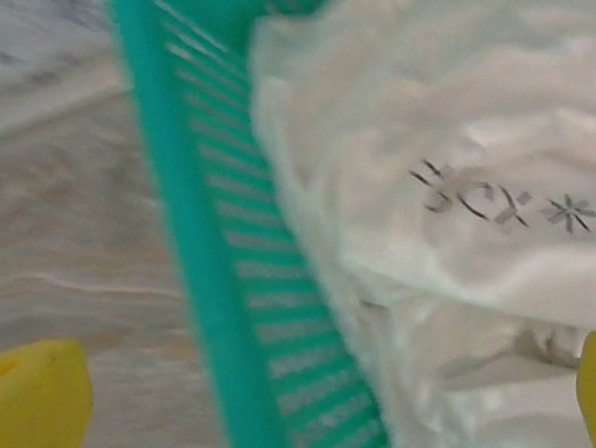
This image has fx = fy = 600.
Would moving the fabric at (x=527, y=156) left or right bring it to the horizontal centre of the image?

Left.

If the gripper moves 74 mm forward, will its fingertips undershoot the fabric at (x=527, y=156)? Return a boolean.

True

